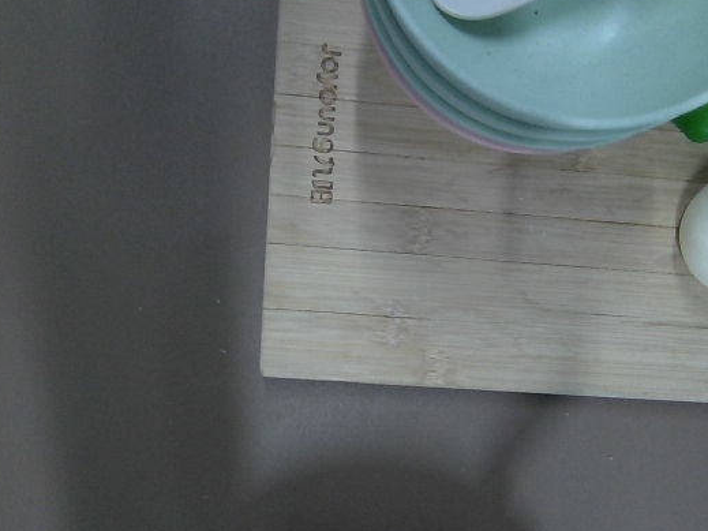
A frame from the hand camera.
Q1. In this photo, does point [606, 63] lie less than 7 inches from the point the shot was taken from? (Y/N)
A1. N.

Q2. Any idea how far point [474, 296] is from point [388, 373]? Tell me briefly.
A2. About 2.2 inches apart.

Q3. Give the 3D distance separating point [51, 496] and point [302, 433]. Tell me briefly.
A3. roughly 5.1 inches

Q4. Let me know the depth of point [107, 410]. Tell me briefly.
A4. 12.5 inches from the camera.

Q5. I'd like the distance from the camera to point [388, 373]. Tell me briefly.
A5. Looks like 11.8 inches.

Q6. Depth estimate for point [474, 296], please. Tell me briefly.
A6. Its depth is about 11.6 inches.

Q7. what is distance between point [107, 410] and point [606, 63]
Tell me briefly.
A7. Approximately 10.7 inches.

